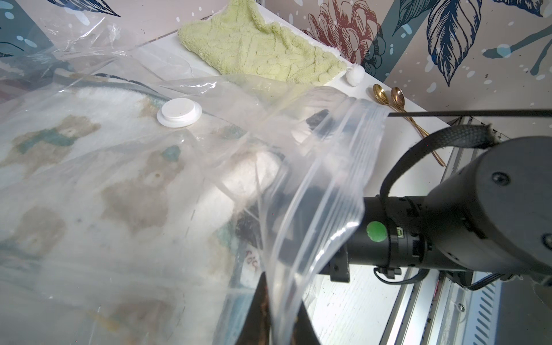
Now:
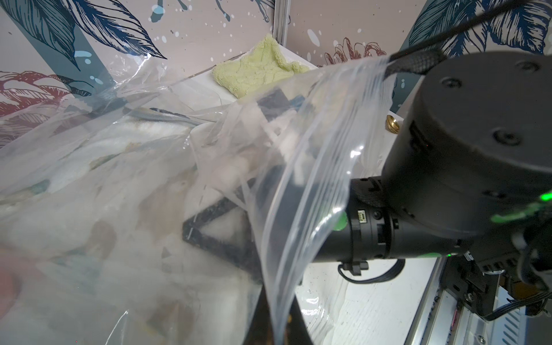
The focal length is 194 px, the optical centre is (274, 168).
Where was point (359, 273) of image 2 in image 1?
moved
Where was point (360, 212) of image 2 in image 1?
moved
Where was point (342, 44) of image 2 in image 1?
[328, 3]
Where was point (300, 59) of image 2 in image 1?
[280, 20]
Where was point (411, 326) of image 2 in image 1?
[395, 300]
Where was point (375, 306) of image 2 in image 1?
[361, 284]
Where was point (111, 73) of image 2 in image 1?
[45, 31]
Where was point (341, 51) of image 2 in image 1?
[326, 11]
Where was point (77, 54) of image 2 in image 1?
out of view
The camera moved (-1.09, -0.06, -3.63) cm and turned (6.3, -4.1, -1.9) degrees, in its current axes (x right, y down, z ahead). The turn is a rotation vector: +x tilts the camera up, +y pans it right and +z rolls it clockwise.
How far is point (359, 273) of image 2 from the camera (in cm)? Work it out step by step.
Match in image 1: it moved, so can't triangulate
Estimated depth ~ 12.2 cm
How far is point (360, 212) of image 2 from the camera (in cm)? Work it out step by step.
Match in image 1: it moved, so can't triangulate
Estimated depth ~ 12.2 cm
